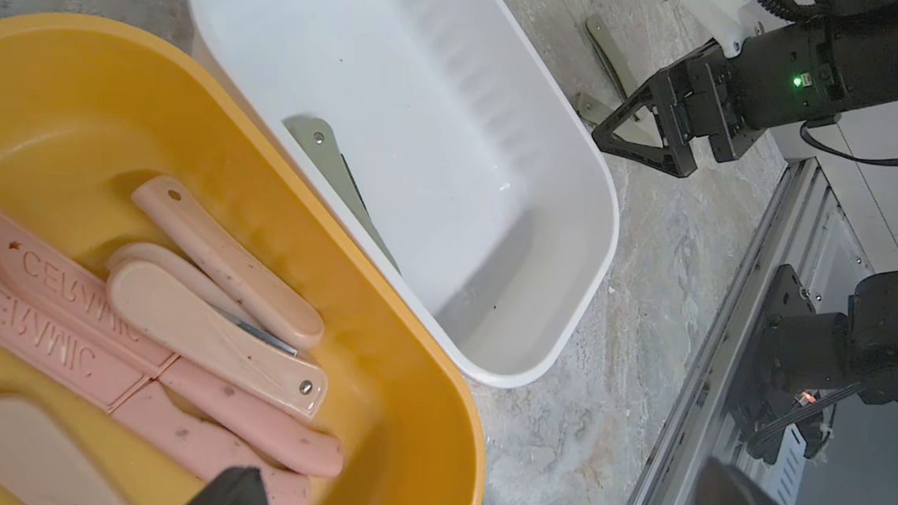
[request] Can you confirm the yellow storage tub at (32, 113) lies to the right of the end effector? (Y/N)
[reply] N.
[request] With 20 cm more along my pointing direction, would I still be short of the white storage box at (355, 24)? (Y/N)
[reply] Y.
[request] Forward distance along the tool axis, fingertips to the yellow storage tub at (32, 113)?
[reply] 13 cm.
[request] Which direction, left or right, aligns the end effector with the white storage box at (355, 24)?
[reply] Left.
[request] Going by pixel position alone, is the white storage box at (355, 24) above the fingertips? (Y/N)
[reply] Y.
